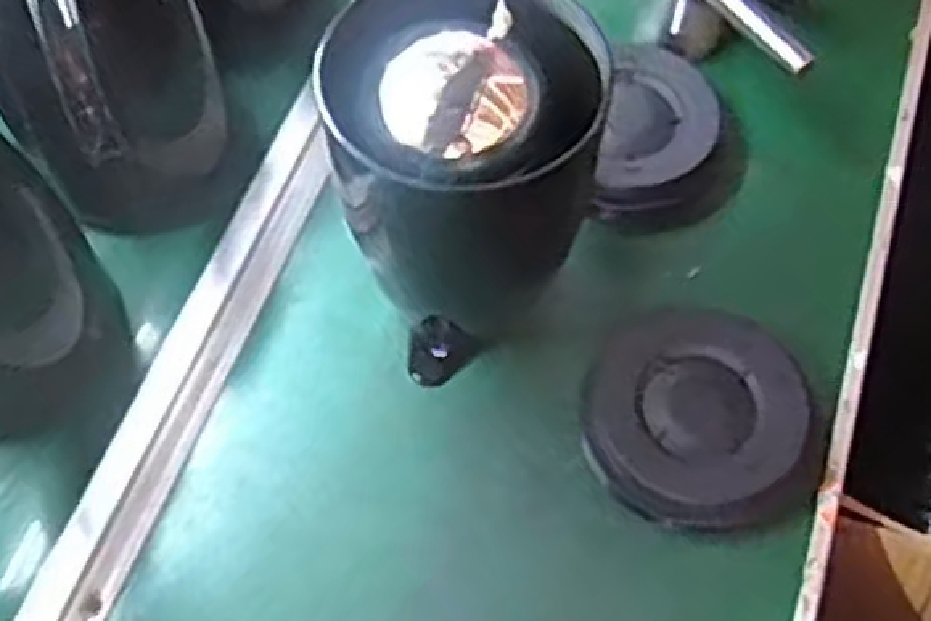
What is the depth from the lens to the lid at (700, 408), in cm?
59.2
